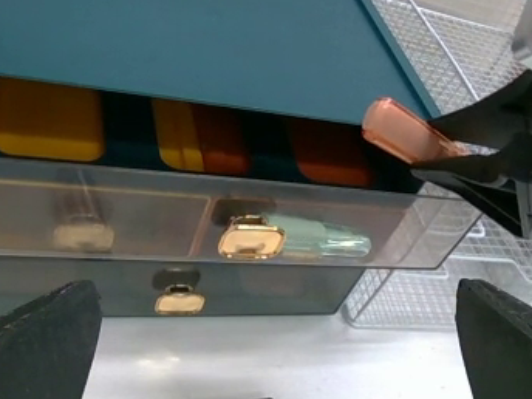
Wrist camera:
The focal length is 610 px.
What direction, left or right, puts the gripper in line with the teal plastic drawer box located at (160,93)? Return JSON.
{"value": "left"}
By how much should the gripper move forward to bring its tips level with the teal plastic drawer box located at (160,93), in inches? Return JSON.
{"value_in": 7.9}
